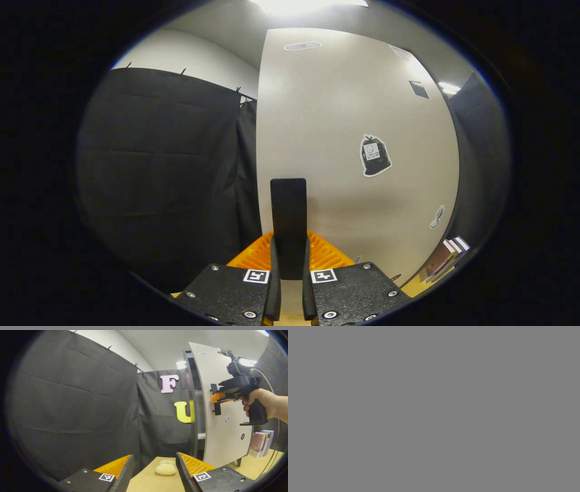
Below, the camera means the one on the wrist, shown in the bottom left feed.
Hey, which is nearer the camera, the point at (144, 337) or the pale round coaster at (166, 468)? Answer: pale round coaster at (166, 468)
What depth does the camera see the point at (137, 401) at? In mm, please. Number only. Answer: 1364
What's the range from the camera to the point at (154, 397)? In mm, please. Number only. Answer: 1335
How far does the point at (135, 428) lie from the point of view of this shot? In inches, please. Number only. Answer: 47.2
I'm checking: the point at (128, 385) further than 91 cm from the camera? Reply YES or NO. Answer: YES
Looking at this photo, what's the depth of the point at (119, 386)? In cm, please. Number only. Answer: 111.1
